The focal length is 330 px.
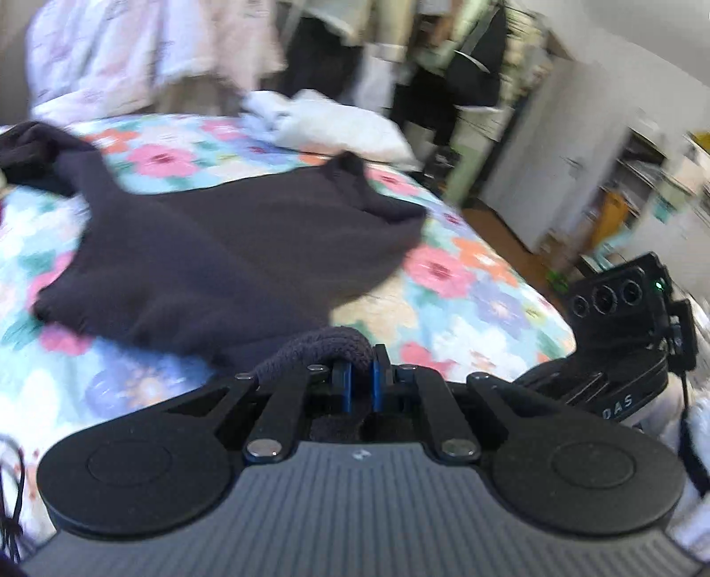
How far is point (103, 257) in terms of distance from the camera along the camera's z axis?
0.312 meters

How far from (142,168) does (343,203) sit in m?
0.403

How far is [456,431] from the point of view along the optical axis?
65 millimetres

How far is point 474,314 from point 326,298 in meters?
0.263

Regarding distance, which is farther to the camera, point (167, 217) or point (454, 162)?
point (454, 162)

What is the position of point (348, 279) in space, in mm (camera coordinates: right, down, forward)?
(-16, 3, 467)

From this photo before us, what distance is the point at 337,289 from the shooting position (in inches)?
17.26

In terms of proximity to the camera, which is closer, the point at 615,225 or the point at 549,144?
the point at 615,225

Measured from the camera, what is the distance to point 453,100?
1496mm

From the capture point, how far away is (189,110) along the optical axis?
0.945 metres

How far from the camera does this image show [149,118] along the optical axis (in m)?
0.674

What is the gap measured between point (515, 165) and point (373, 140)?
269.6 centimetres

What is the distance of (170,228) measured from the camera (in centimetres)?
38.8

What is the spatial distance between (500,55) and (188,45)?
1.349 m

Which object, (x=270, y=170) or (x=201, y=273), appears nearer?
(x=201, y=273)

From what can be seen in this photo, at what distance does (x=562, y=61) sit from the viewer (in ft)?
7.435

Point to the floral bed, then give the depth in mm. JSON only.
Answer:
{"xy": [466, 284], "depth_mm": 592}

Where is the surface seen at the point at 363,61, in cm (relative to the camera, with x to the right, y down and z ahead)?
(1.7, -94.0, 122.8)
